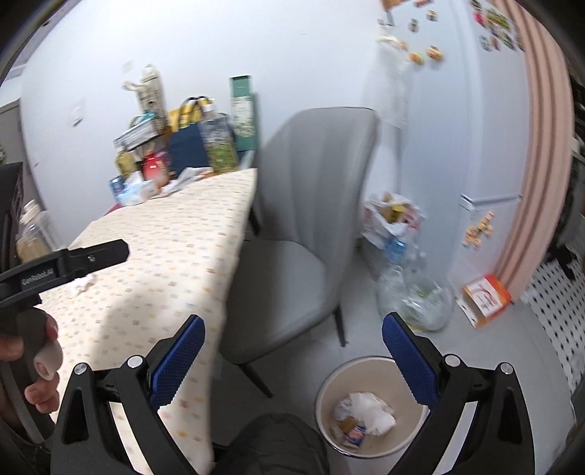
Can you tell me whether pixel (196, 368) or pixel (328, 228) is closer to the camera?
pixel (196, 368)
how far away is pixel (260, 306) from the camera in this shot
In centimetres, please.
60.1
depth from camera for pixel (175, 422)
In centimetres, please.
13.4
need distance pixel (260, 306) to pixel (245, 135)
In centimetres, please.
73.3
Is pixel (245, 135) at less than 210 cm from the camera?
Yes
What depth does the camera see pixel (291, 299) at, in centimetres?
60.8
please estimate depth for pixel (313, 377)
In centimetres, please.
81.3
